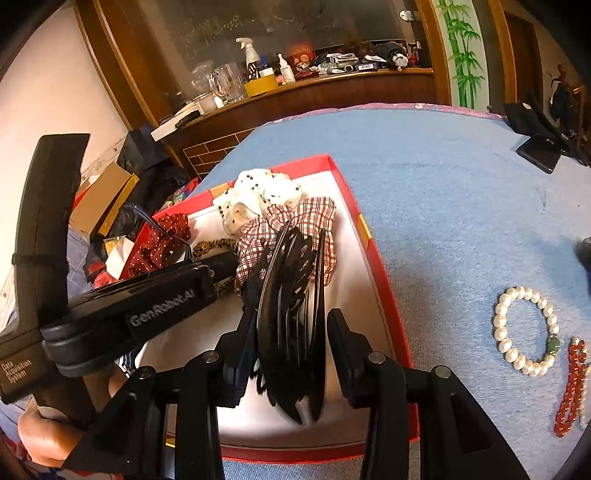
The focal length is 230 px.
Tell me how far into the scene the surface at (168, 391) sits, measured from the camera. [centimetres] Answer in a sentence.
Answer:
From the lens, the surface at (168, 391) is about 6.2 centimetres away.
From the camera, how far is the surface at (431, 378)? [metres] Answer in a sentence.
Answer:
The surface at (431, 378) is at a depth of 0.062 metres.
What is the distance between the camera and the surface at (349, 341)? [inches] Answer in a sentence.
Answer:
Measured from the camera, the surface at (349, 341) is 3.5 inches away.
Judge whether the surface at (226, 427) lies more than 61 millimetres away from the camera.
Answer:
yep
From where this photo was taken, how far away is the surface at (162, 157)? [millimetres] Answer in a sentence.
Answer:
From where the picture was taken, the surface at (162, 157) is about 1000 millimetres away.
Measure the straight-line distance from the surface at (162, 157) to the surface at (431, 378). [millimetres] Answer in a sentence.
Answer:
The distance from the surface at (162, 157) to the surface at (431, 378) is 1326 millimetres.
